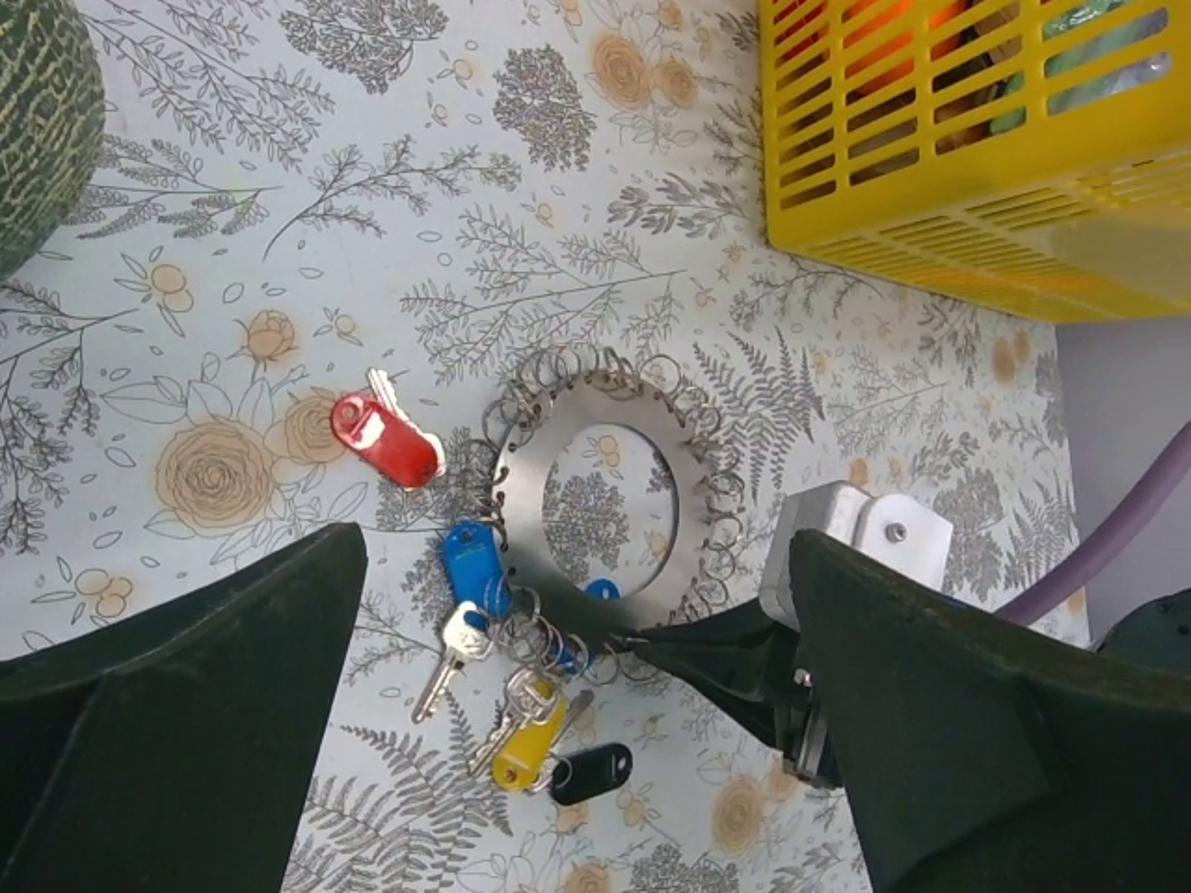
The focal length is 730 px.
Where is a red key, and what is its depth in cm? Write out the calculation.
Position in the image: (406, 454)
Opposite edges: (336, 406), (438, 474)
Apparent size = sqrt((438 - 336)^2 + (474 - 406)^2) = 123 px
Real size ≈ 5.0 cm
Depth = focal length * real size / apparent size = 730 * 5.0 / 123 = 29.7 cm
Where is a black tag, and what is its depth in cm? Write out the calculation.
Position in the image: (598, 771)
Opposite edges: (584, 752), (596, 795)
Apparent size = sqrt((596 - 584)^2 + (795 - 752)^2) = 45 px
Real size ≈ 2.2 cm
Depth = focal length * real size / apparent size = 730 * 2.2 / 45 = 35.7 cm
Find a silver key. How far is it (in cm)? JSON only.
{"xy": [466, 642], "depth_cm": 31.5}
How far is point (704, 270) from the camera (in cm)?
41.4
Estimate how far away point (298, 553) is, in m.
0.12
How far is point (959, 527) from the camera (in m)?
0.56
